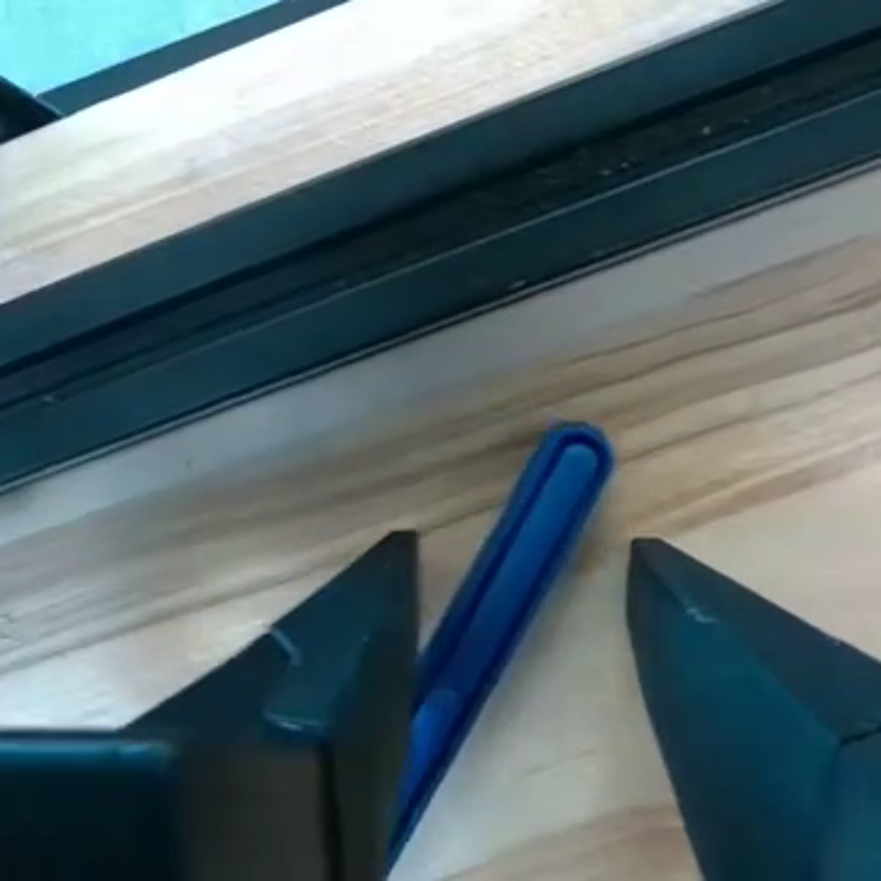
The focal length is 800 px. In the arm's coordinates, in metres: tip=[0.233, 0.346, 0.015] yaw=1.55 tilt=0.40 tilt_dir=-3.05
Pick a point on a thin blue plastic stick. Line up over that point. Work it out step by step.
Thin blue plastic stick: pixel (510, 576)
Spot straight below the gripper: (526, 585)
Offset right in the image ≈ -0.003 m
Offset up in the image ≈ 0.003 m
Image right, in the arm's axes = (cos(yaw), sin(yaw)) = (cos(1.55), sin(1.55)) = (0.021, 1.000)
Image up, in the arm's axes = (-sin(yaw), cos(yaw)) = (-1.000, 0.021)
Move = offset right × image right + offset up × image up = -0.003 × (0.021, 1.000) + 0.003 × (-1.000, 0.021) = (-0.003, -0.003) m
New position = tip + move = (0.233, 0.346) + (-0.003, -0.003) = (0.230, 0.343) m
Length of the move = √((-0.003)² + (-0.003)²) = 0.004 m
Lined up before the move (within 0.02 m)? 0.004 < 0.02, so yes
